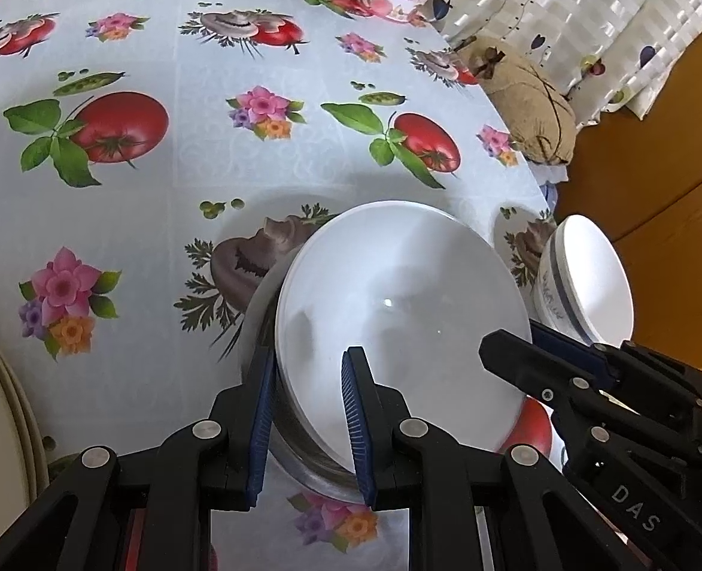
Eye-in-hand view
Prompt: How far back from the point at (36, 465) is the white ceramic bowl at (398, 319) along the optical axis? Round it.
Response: Approximately 3 inches.

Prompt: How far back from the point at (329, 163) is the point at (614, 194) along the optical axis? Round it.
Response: Approximately 21 inches.

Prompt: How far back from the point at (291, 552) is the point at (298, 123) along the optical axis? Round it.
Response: Approximately 4 inches.

